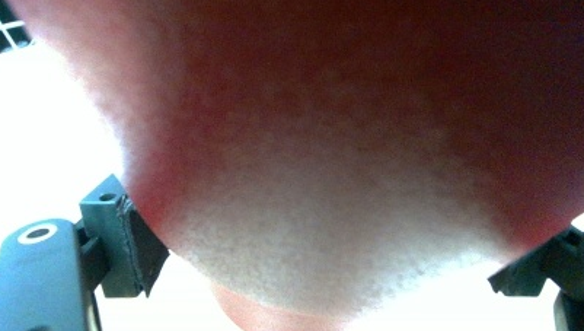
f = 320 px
Question: Estimate the true distance between pixel column 82, row 168 and pixel column 76, row 180.
Answer: Approx. 1.2 cm.

Question: Assess if pixel column 82, row 168 is at a larger distance from the camera than pixel column 31, row 105. True or false?
Answer: False.

Question: Depth estimate for pixel column 83, row 152, please.
Answer: Approx. 24.4 cm.

Question: How far is pixel column 31, row 105 to pixel column 45, row 150?
Answer: Approx. 7.7 cm.

Question: Okay, pixel column 76, row 180 versus pixel column 18, row 124: which one's closer to the camera?
Answer: Pixel column 76, row 180.

Question: What depth does the camera see pixel column 44, row 283 at?
Answer: Approx. 5.3 cm.

Question: Report the depth value at pixel column 45, row 150.
Answer: Approx. 24.4 cm.

